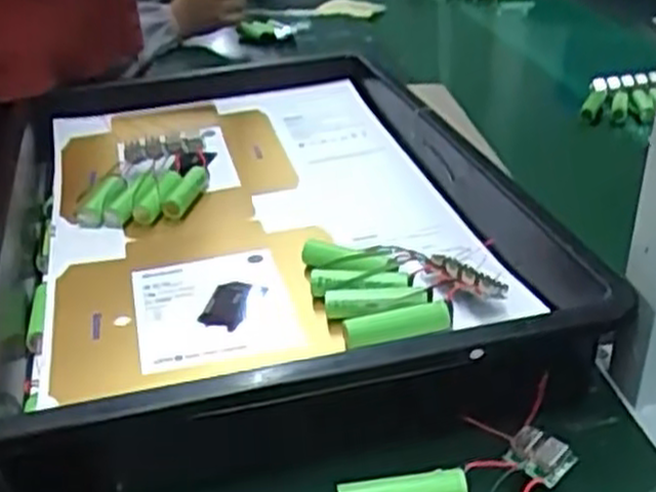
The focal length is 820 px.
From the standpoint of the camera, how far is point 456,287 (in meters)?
0.505

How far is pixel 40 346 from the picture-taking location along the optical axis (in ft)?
1.754

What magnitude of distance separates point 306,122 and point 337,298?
0.309 metres

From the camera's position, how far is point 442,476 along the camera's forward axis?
41.0 cm

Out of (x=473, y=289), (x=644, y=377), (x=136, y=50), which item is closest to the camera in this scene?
(x=644, y=377)

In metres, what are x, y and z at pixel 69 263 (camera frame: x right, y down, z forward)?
(-0.190, 0.013, 0.605)

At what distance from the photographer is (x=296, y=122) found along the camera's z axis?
0.795 metres

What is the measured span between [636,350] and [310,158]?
39.2 cm

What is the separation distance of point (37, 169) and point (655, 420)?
2.056 feet

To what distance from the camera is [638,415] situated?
17.87 inches

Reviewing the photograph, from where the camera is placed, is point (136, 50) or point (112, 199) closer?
point (112, 199)

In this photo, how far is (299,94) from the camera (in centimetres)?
84.7

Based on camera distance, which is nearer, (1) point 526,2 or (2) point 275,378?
(2) point 275,378

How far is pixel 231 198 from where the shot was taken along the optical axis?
27.39 inches

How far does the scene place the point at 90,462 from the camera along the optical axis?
1.289 feet

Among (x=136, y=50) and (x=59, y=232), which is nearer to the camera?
(x=59, y=232)

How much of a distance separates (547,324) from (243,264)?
0.817ft

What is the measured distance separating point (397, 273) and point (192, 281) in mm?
145

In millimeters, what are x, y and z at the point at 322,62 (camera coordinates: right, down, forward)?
(-6, -196, 883)

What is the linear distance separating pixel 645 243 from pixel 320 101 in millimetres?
450

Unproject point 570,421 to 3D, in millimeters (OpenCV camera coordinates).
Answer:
(137, 99, 456)

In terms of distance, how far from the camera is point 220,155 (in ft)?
2.558

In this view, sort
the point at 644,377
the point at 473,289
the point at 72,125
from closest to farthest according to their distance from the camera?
the point at 644,377, the point at 473,289, the point at 72,125
